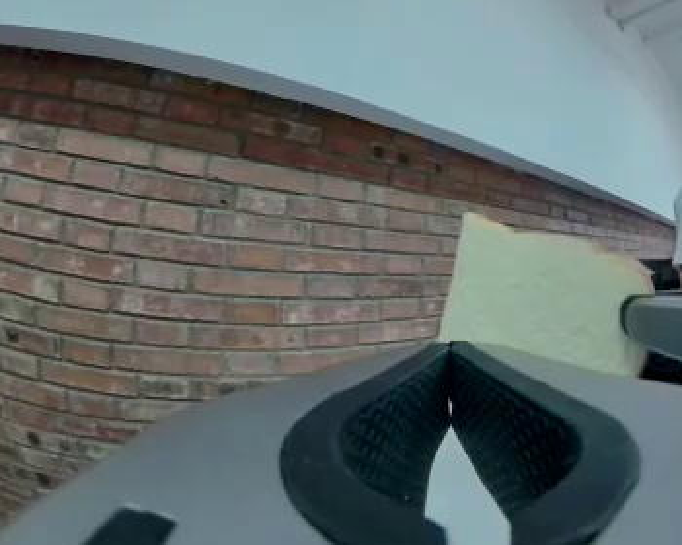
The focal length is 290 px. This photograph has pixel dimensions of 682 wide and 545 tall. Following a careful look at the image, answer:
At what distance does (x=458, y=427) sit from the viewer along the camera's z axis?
0.10 metres

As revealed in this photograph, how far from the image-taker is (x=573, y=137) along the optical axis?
2.494 ft

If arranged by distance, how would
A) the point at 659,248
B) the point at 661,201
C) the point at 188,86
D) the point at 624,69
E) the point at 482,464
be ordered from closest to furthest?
the point at 482,464 → the point at 188,86 → the point at 624,69 → the point at 661,201 → the point at 659,248

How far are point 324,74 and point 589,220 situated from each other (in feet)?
4.21

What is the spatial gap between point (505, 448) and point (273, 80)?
0.63m

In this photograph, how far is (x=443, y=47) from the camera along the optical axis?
0.57 metres

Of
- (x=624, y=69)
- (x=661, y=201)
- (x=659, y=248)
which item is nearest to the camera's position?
(x=624, y=69)

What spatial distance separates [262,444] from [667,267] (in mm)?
1951

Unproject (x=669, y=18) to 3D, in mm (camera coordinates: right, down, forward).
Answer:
(2500, -2040, 781)

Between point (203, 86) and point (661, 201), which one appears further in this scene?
point (661, 201)

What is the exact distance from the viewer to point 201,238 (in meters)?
0.62

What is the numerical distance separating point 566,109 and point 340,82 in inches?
34.18

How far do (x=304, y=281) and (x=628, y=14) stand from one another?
247.3 cm

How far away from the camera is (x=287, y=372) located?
696 mm

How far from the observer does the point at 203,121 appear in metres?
0.59

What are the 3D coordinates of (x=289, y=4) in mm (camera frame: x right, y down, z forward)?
(-150, -516, 468)

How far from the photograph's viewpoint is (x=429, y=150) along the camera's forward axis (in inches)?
29.29

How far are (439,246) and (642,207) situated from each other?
4.416 ft

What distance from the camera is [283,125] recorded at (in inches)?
25.09

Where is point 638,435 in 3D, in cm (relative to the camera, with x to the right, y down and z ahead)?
(5.9, 4.1, 4.1)

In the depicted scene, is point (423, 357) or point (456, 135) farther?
point (456, 135)

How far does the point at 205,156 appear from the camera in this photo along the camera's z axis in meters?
0.60

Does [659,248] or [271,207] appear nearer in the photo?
[271,207]
